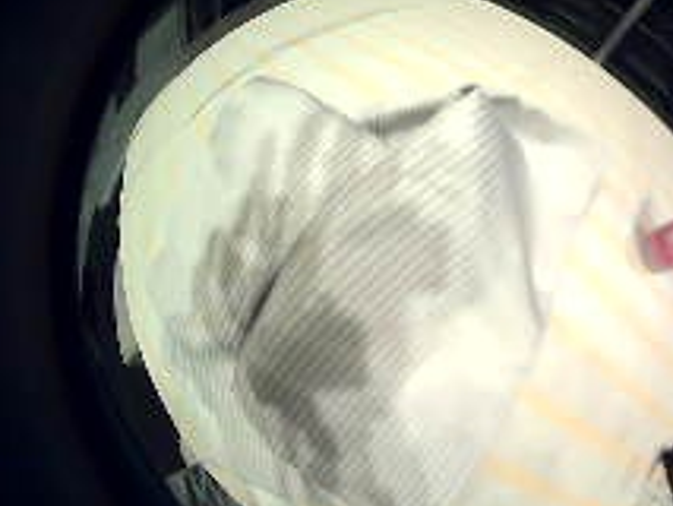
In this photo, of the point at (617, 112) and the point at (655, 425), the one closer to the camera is the point at (655, 425).
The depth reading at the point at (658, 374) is 0.09 m.
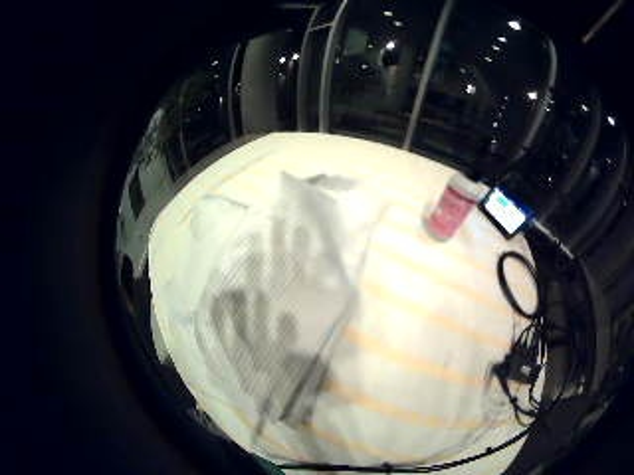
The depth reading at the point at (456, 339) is 0.18 m.
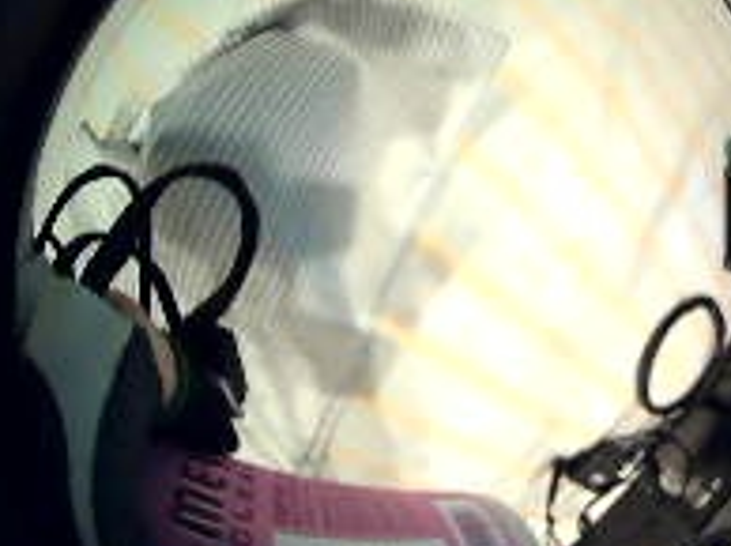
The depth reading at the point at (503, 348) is 0.21 m.
